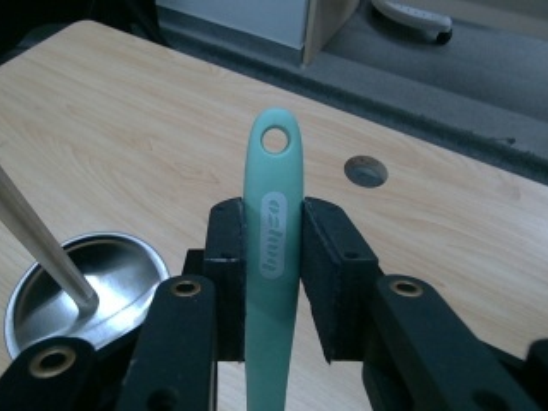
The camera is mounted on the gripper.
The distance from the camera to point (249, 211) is 10.0 centimetres.
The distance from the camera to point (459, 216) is 40.4 centimetres.
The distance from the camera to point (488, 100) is 151.0 centimetres.
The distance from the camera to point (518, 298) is 35.2 centimetres.
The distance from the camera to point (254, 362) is 11.2 centimetres.
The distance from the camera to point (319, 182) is 42.2 centimetres.
